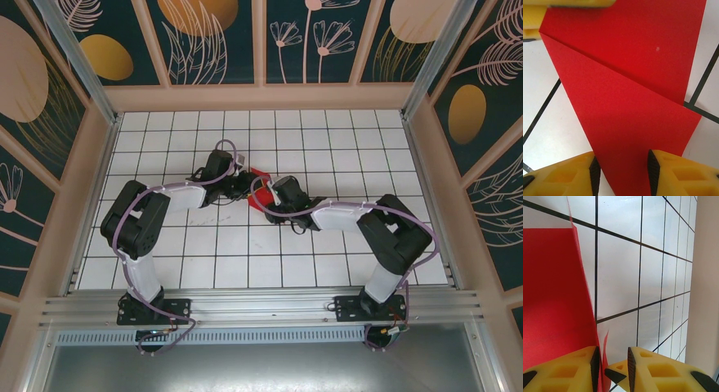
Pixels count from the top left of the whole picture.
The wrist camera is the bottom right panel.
- Is the red paper at (534,298) on the gripper's line, within 4cm? Reply YES or NO.
- NO.
- How far forward of the tool tip is the red paper at (534,298), along the tool axis?
- 3.6cm.
